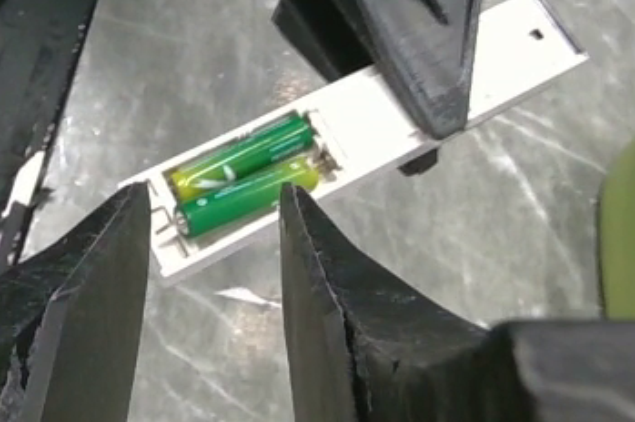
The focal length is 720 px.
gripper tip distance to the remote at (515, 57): 12.5 cm
